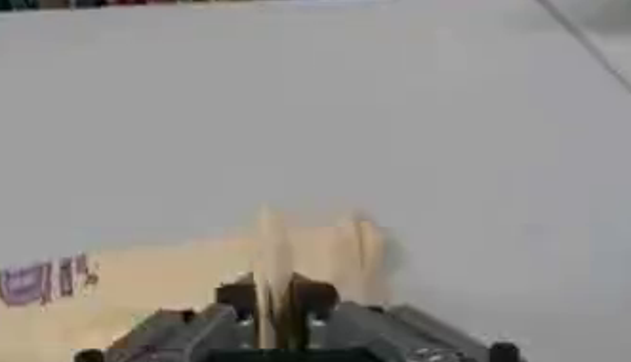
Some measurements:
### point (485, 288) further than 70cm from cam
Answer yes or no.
no

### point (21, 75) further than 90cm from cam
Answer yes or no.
no

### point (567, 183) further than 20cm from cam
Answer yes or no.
yes

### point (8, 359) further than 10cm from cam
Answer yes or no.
yes

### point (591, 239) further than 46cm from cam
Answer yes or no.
no

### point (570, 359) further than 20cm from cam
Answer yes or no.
yes

